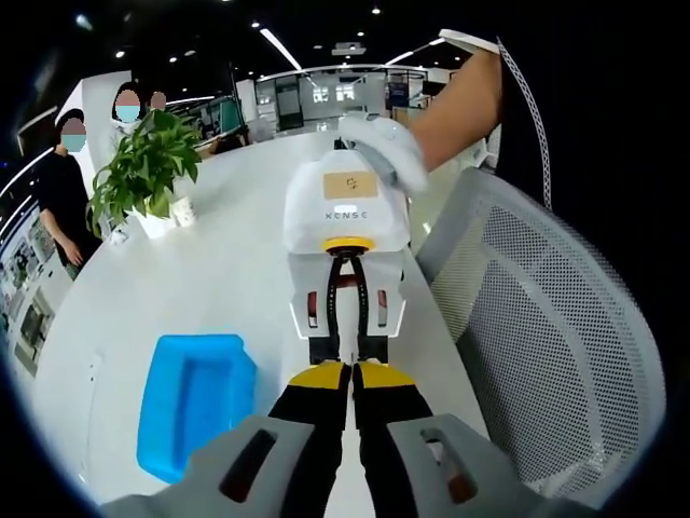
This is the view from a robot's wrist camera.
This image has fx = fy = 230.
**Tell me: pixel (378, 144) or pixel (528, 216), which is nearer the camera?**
Pixel (378, 144).

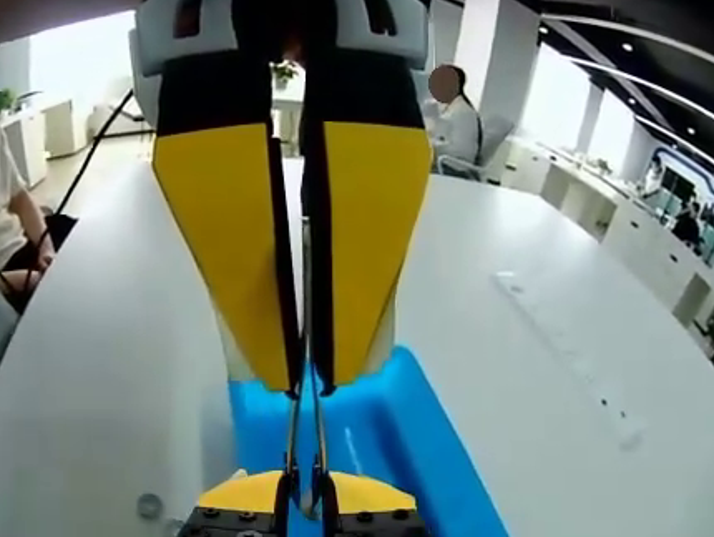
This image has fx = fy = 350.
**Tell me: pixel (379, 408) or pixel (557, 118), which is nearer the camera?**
Pixel (379, 408).

